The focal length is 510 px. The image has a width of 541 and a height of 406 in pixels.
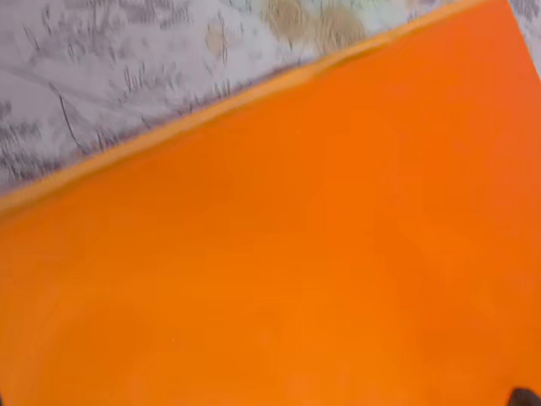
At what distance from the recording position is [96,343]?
0.203 meters

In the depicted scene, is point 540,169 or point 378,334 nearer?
point 378,334

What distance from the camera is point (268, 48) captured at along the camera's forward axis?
263 millimetres

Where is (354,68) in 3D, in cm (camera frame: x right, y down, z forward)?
(4.9, -7.5, 29.4)

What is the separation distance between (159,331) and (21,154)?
8.7 centimetres

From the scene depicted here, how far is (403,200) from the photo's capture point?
0.304m

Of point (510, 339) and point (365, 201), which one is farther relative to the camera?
point (510, 339)

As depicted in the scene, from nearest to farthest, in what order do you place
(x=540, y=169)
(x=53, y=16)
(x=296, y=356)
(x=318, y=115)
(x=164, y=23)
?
(x=53, y=16) < (x=164, y=23) < (x=296, y=356) < (x=318, y=115) < (x=540, y=169)

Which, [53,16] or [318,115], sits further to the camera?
[318,115]

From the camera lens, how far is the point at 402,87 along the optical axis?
0.314 meters

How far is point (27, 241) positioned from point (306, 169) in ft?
0.447

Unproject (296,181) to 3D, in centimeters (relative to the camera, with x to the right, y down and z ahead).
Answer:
(1.3, -1.1, 26.2)

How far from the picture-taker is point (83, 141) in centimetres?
20.6

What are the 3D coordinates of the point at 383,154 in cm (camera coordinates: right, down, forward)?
(6.6, -2.8, 29.9)

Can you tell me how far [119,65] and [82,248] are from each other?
7.4cm

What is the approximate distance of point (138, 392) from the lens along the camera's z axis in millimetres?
210

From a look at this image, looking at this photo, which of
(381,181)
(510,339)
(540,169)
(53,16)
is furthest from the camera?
(540,169)

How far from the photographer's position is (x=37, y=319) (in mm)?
192

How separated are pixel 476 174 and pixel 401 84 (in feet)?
0.268

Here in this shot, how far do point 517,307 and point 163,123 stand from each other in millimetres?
264

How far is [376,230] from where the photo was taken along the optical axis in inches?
11.41

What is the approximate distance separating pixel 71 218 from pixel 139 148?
3.9 cm

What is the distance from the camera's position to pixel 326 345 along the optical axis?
26.4cm
